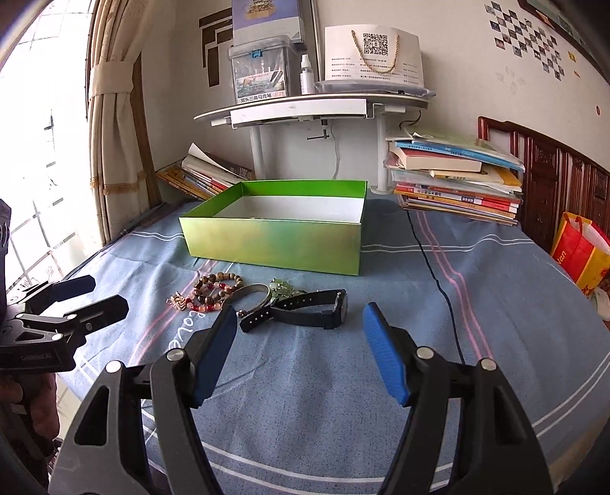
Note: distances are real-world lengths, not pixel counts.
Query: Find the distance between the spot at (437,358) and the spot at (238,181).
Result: Around 0.603 m
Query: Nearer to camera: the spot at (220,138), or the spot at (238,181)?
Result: The spot at (238,181)
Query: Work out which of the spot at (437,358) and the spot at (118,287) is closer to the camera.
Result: The spot at (437,358)
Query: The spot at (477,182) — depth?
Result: Around 0.356 m
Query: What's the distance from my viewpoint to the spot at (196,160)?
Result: Around 0.538 m
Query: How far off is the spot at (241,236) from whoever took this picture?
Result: Around 0.314 m
